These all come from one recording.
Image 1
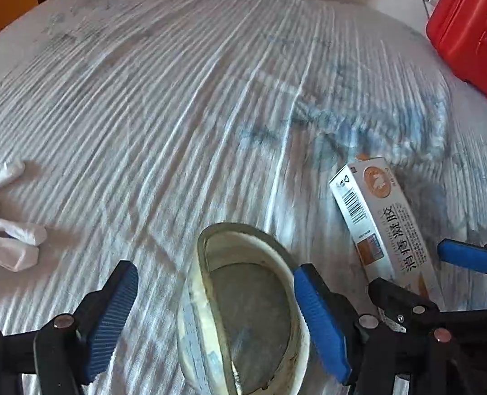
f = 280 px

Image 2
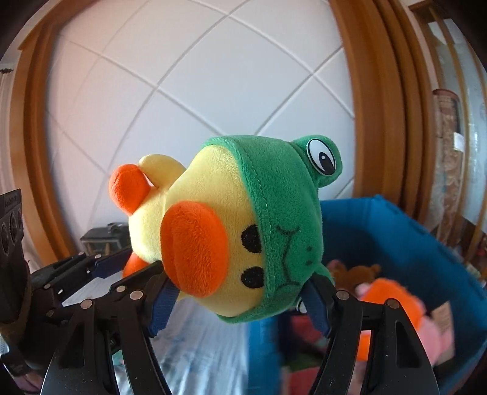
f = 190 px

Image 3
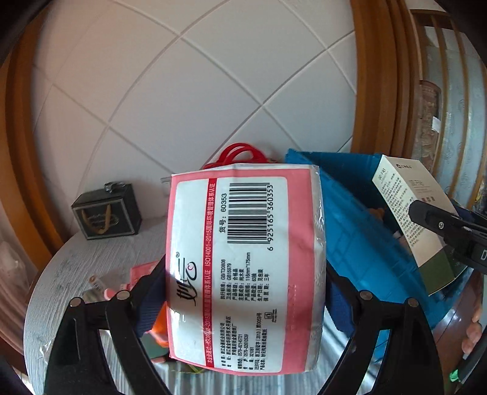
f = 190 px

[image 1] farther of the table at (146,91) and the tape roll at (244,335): the table
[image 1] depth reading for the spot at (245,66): 10.5 inches
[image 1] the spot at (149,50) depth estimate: 10.2 inches
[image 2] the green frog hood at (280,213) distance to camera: 3.1 inches
